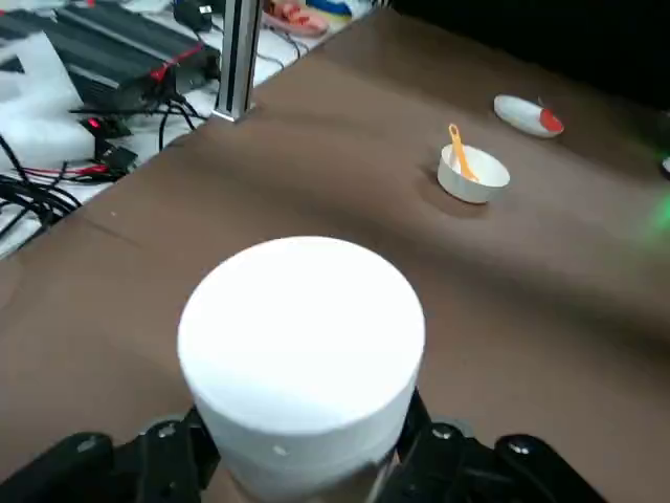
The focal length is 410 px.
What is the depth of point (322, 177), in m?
0.609
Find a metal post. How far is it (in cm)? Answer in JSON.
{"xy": [243, 20], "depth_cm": 56.8}
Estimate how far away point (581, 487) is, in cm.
8.4
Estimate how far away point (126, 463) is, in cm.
10.0
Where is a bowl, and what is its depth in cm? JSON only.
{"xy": [489, 170], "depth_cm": 69.7}
